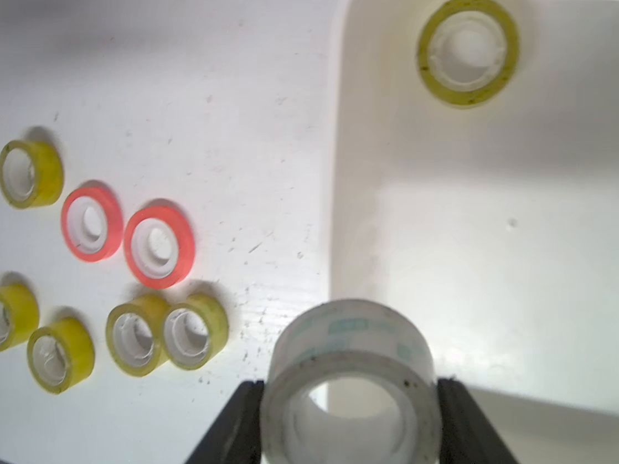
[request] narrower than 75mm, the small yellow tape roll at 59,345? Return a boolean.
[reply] true
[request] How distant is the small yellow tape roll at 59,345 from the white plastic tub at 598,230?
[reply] around 372mm
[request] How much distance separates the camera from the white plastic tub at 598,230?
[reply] around 185mm
